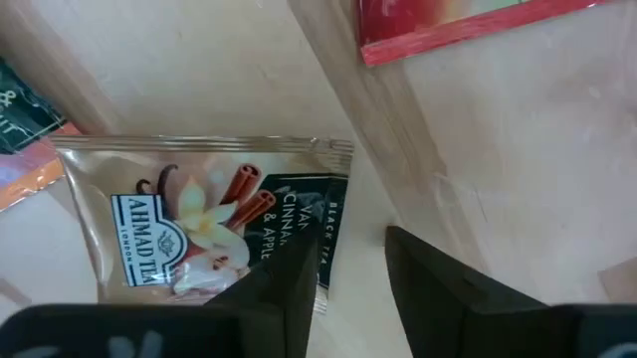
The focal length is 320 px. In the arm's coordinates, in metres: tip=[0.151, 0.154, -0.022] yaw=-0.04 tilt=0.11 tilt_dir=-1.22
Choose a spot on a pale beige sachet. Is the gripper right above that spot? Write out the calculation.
Pale beige sachet: at (189, 215)
Where the gripper would land: (350, 236)
Error right in the image: about -0.044 m
Error up in the image: about 0.020 m
Image right, in the arm's axes = (cos(yaw), sin(yaw)) = (cos(-0.04), sin(-0.04)) = (0.999, -0.040)
Image up, in the arm's axes = (-sin(yaw), cos(yaw)) = (0.040, 0.999)
Move = error right * image right + error up * image up = -0.044 * (0.999, -0.040) + 0.020 * (0.040, 0.999) = (-0.043, 0.022) m
Goal = tip + move = (0.151, 0.154) + (-0.043, 0.022) = (0.108, 0.176) m
Distance to move = sqrt((-0.043)^2 + 0.022^2) = 0.048 m
Lined up (within 0.02 m)? 0.048 >= 0.02, so no
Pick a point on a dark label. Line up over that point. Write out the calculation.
Dark label: at (310, 208)
Where the gripper would land: (350, 236)
Error right in the image: about -0.013 m
Error up in the image: about 0.020 m
Image right, in the arm's axes = (cos(yaw), sin(yaw)) = (cos(-0.04), sin(-0.04)) = (0.999, -0.040)
Image up, in the arm's axes = (-sin(yaw), cos(yaw)) = (0.040, 0.999)
Move = error right * image right + error up * image up = -0.013 * (0.999, -0.040) + 0.020 * (0.040, 0.999) = (-0.012, 0.021) m
Goal = tip + move = (0.151, 0.154) + (-0.012, 0.021) = (0.139, 0.175) m
Distance to move = sqrt((-0.012)^2 + 0.021^2) = 0.024 m
Lined up to begin with (within 0.02 m)? 0.024 >= 0.02, so no
